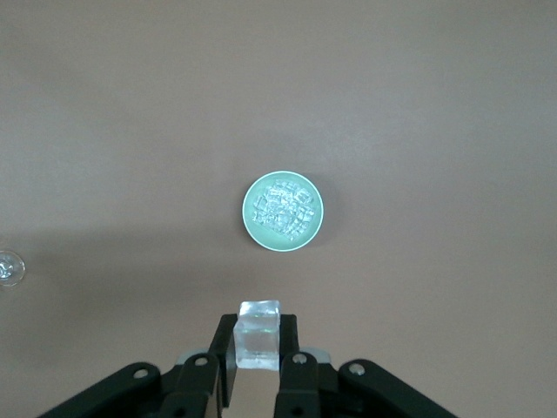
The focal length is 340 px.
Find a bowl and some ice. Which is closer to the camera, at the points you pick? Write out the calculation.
Bowl: at (277, 241), depth ≈ 59.1 cm
Ice: at (258, 326), depth ≈ 13.9 cm
Depths: 13.9 < 59.1
Closer: ice
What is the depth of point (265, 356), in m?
0.138
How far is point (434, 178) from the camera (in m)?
0.604
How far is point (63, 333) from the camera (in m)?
0.638
